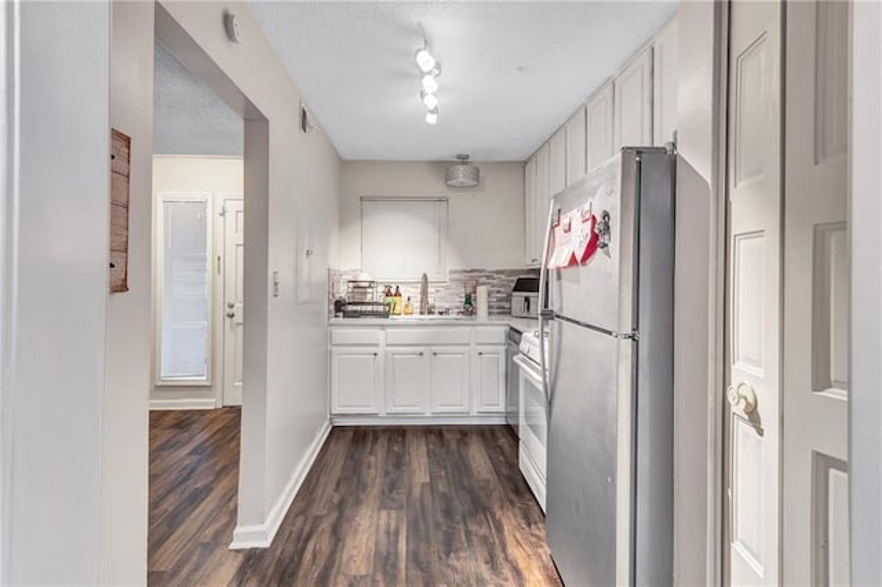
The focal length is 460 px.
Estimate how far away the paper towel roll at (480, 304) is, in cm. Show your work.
Endpoints: (481, 285), (481, 320)
True size ≈ 30.2 cm
Size in pixels = 320 − 285 = 35 px
Depth = focal length × true size / size in pixels = 460 × 30.2 / 35 = 396.9 cm
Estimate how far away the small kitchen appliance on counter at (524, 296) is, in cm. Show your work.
Endpoints: (525, 275), (525, 317)
True size ≈ 36.6 cm
Size in pixels = 317 − 275 = 42 px
Depth = focal length × true size / size in pixels = 460 × 36.6 / 42 = 400.9 cm
